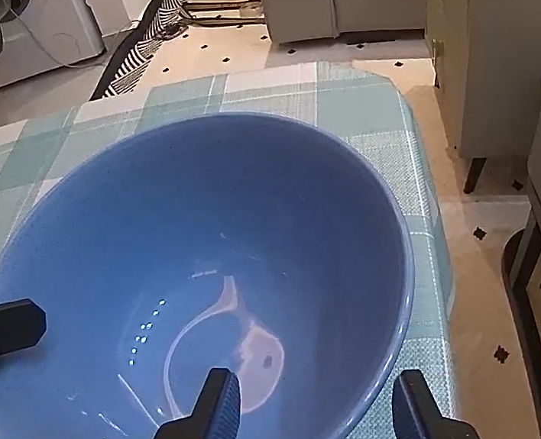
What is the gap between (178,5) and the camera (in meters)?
1.647

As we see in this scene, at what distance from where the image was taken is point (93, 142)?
0.373m

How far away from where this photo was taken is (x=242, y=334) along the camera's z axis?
20.5 centimetres

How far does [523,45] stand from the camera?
53.1 cm

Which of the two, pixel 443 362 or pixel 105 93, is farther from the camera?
pixel 105 93

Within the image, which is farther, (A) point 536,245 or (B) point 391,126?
(A) point 536,245

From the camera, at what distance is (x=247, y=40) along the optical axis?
1.372 meters

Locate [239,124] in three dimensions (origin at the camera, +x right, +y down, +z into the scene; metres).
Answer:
(-0.014, -0.042, 0.204)

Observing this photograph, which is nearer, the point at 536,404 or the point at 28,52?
the point at 536,404

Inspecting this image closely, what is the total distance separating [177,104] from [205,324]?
0.224m

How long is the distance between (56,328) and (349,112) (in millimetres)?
237

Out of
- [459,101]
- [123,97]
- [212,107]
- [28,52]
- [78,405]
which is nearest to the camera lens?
[78,405]

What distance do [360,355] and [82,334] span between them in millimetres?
121

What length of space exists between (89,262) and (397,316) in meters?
0.143

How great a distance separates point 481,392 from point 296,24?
1024mm

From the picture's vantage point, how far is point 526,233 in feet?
1.903

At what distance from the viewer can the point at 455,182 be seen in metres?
0.837

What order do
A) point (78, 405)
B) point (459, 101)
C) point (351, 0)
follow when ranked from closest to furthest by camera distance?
1. point (78, 405)
2. point (459, 101)
3. point (351, 0)

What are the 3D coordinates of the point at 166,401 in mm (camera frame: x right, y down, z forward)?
(-46, 78, 190)

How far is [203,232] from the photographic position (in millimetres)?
221

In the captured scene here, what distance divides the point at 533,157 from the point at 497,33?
0.173 meters

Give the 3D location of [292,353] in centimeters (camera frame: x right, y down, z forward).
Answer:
(0.9, 5.6, 19.0)

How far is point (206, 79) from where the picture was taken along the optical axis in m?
0.393
